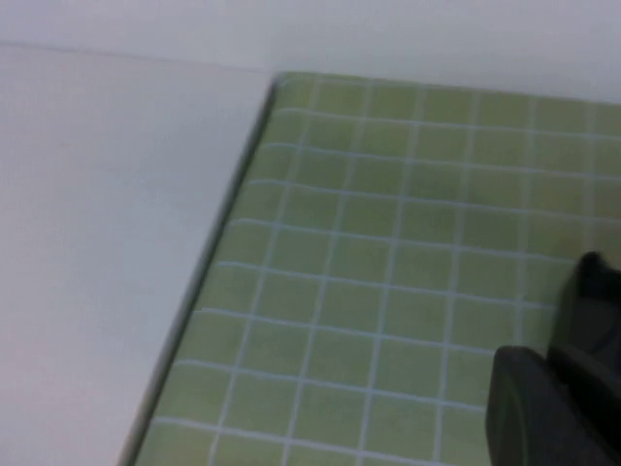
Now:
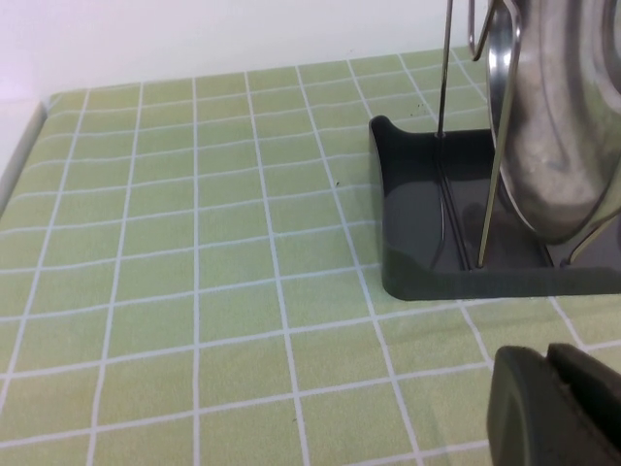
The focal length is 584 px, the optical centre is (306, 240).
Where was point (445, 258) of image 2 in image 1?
hidden
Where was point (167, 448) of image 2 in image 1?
out of view
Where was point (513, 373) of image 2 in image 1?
on the gripper
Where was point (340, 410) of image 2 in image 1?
out of view
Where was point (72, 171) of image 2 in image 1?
[292, 186]
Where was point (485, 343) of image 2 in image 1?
out of view
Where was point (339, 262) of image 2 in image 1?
hidden
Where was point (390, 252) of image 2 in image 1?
hidden
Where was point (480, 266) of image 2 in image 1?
out of view
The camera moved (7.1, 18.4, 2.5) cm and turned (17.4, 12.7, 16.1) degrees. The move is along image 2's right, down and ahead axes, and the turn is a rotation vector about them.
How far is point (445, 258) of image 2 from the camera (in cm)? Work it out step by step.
Same point in image 1: hidden, so can't triangulate
Depth by eye ≈ 36.9 cm
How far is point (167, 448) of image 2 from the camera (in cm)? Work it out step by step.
Same point in image 1: out of view, so can't triangulate
Depth by eye ≈ 28.1 cm
